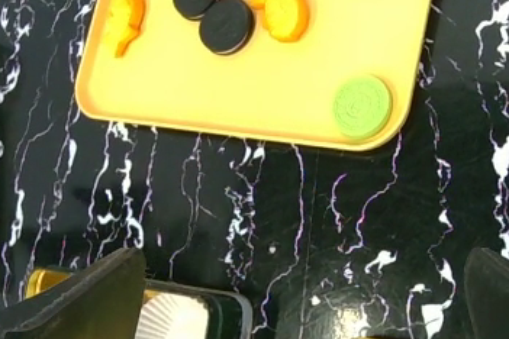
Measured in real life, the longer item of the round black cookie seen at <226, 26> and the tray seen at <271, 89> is the tray.
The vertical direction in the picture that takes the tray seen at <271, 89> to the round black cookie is up.
